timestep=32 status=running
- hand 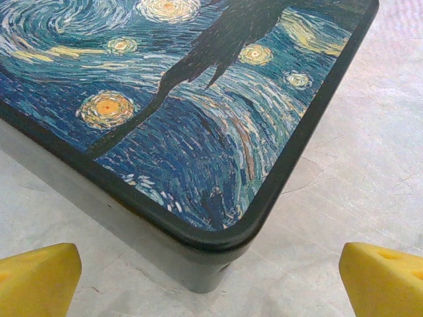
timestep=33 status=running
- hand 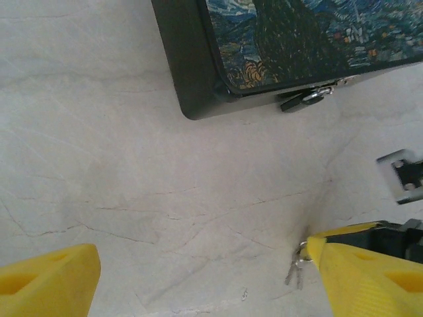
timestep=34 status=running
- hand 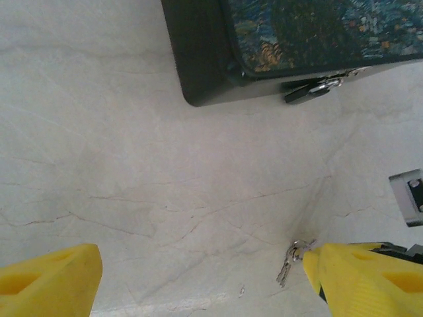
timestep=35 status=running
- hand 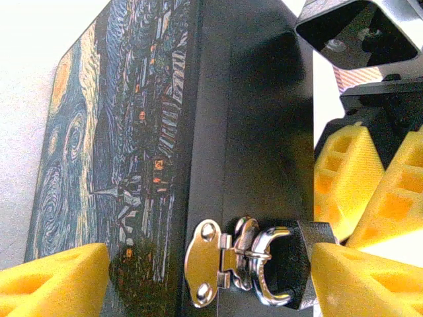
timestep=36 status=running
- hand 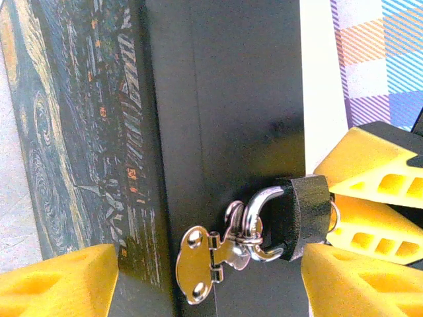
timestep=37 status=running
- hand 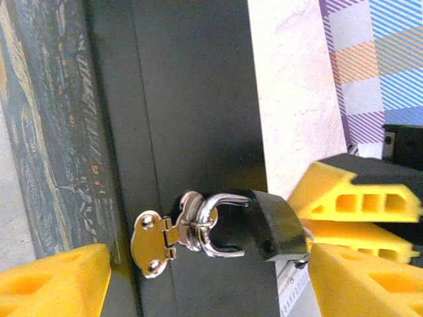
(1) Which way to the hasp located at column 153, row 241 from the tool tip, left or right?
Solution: left
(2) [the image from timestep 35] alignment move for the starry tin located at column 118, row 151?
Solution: left by 1.5 inches and up by 1.1 inches
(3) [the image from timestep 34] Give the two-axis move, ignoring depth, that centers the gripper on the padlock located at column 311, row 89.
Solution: right by 3.6 inches and up by 1.1 inches
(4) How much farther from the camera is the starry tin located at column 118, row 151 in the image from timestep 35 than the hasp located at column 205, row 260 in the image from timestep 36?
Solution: 1.0 inches
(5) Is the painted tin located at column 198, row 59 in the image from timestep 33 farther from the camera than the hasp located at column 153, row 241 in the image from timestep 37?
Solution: yes
